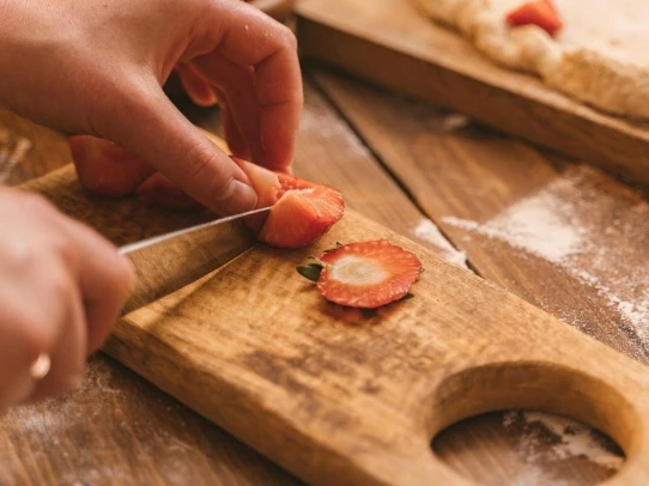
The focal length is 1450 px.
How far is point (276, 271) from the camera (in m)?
0.42
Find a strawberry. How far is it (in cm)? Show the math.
Location: (364, 274)
Edges: (298, 272), (420, 271)
Size in the image = sqrt((420 - 298)^2 + (272 - 271)^2) = 122 px
Physical size ≈ 3.5 cm
Distance from the camera = focal length * physical size / size in the image = 1450 * 3.5 / 122 = 41.6 cm
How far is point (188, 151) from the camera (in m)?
0.42
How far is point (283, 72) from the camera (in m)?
0.46
